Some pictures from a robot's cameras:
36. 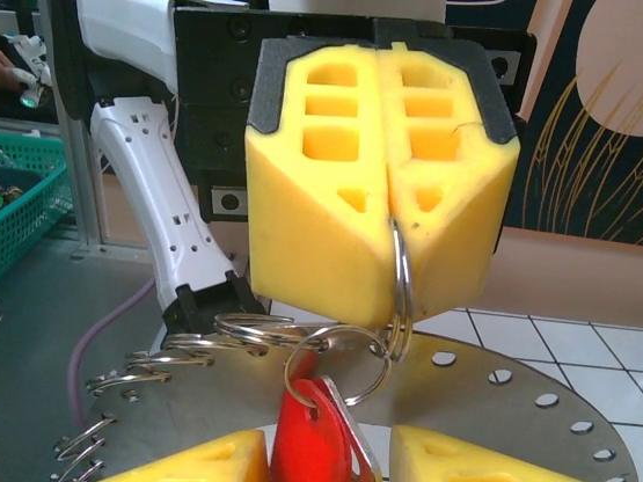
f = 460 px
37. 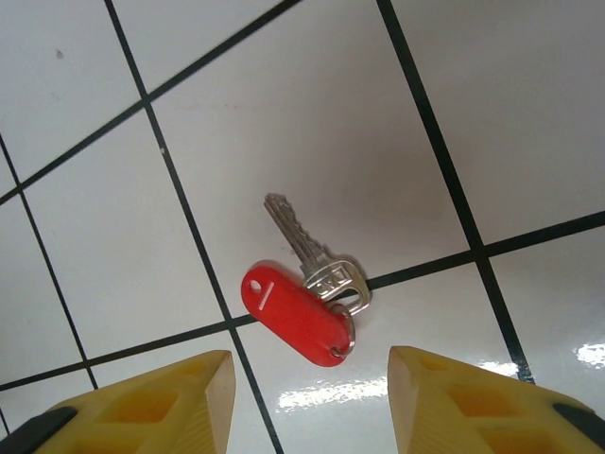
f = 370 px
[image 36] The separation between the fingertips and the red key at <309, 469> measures 10 millimetres.
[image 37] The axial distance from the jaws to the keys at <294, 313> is 42 millimetres.
